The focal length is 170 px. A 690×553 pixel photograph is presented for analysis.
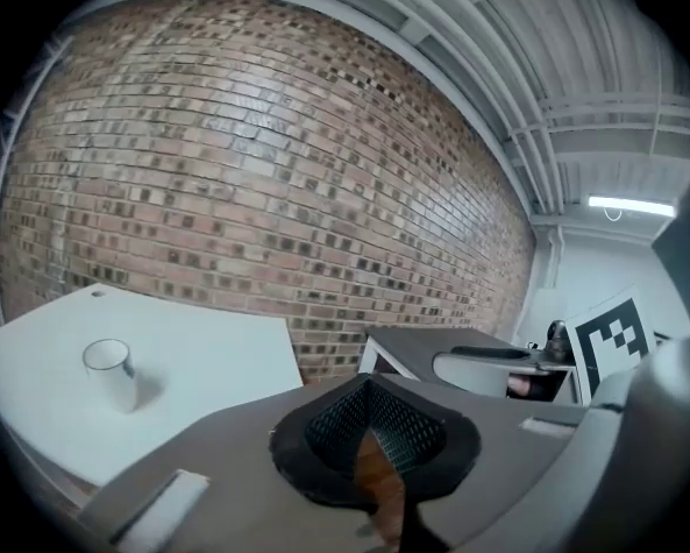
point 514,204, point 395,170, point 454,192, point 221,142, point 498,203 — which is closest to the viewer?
point 221,142

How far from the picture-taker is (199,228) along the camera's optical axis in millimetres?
512

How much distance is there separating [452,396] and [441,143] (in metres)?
1.291

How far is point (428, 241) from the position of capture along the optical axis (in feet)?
3.029

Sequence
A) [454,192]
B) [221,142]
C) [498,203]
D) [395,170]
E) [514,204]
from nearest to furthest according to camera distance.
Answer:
[221,142], [395,170], [454,192], [498,203], [514,204]

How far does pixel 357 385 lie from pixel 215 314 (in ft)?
2.143

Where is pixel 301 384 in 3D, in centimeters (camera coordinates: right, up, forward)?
(-10.1, -24.4, 35.8)

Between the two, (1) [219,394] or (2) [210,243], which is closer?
(1) [219,394]

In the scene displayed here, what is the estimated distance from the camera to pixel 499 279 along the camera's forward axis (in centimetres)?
146.7

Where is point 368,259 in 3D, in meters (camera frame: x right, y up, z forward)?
(0.105, 0.080, 0.791)

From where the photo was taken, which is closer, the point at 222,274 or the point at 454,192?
the point at 222,274

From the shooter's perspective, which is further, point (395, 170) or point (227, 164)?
point (395, 170)

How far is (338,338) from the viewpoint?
0.805m

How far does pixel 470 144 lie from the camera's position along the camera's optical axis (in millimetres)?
953

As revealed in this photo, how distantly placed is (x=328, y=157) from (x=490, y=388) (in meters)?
0.802

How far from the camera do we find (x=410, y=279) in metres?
0.918

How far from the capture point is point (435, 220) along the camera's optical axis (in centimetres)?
91.9

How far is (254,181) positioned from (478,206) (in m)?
1.467

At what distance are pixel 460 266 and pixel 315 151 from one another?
3.713 feet

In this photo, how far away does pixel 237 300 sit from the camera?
0.609m

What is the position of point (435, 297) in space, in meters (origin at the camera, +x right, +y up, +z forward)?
(0.581, -0.135, 1.037)

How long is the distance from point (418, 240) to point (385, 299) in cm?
36.8

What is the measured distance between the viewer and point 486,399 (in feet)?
0.196
